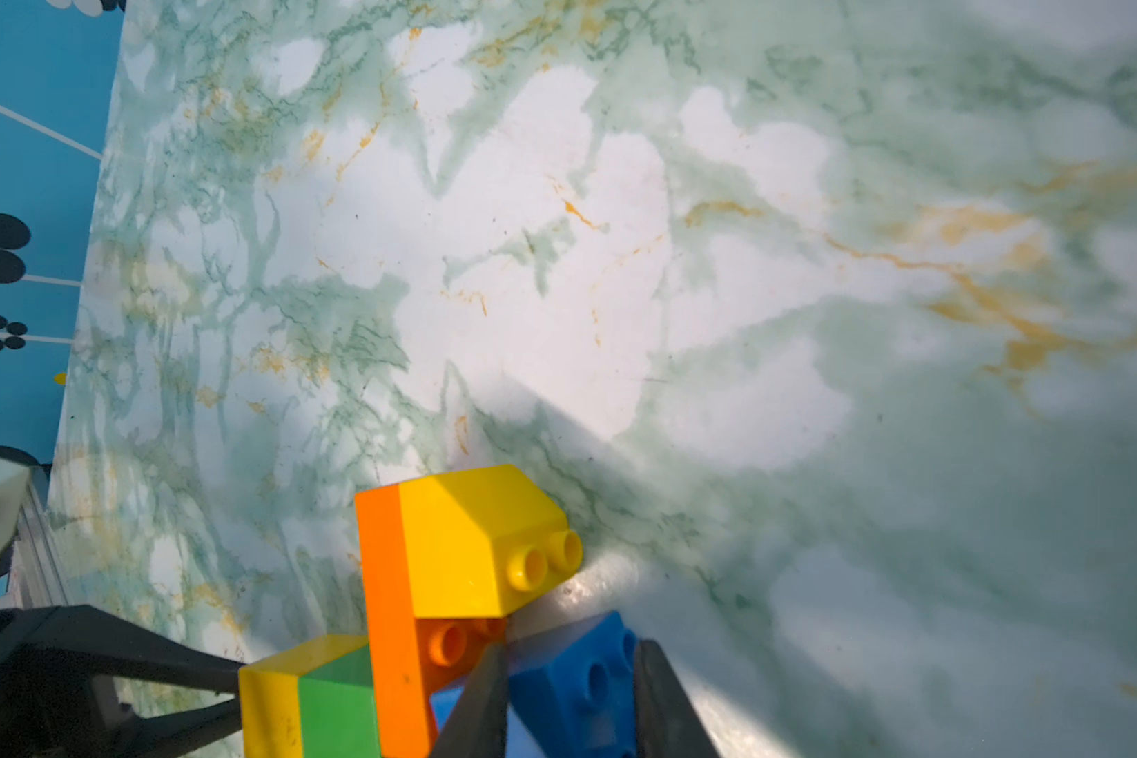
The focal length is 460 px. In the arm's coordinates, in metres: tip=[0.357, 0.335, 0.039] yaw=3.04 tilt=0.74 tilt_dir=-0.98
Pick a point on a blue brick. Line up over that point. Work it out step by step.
Blue brick: pixel (578, 689)
Going straight down, the gripper lands at: (560, 669)
Error right in the picture ≈ 0.006 m
Error up in the picture ≈ -0.001 m
Picture right, in the arm's axes = (cos(yaw), sin(yaw)) = (cos(3.04), sin(3.04)) = (-0.995, 0.101)
Picture up, in the arm's axes = (-sin(yaw), cos(yaw)) = (-0.101, -0.995)
Move = error right * picture right + error up * picture up = 0.006 * (-0.995, 0.101) + (-0.001) * (-0.101, -0.995) = (-0.006, 0.002) m
Target = tip + move = (0.357, 0.335) + (-0.006, 0.002) = (0.351, 0.337) m
Distance to move = sqrt((-0.006)^2 + 0.002^2) = 0.006 m
Lined up before the move (within 0.02 m)? 0.006 < 0.02, so yes
